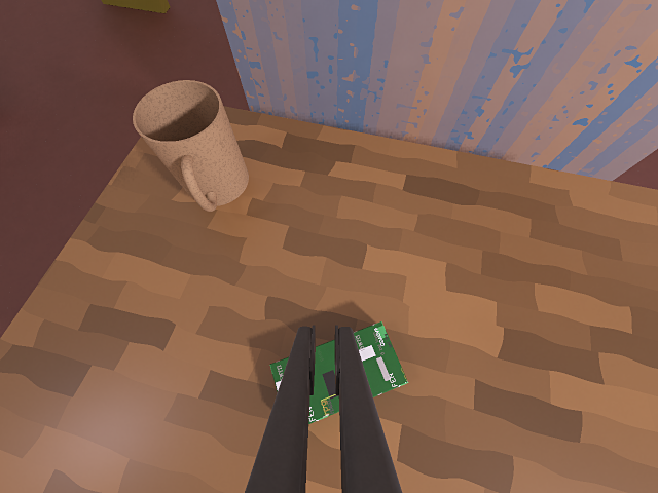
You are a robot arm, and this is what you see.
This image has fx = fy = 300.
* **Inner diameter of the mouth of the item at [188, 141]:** 76mm
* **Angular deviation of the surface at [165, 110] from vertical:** 1 degree
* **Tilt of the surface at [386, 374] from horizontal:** 0 degrees
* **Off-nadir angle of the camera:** 24 degrees
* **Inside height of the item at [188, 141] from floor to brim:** 102mm
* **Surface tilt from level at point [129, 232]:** 0 degrees
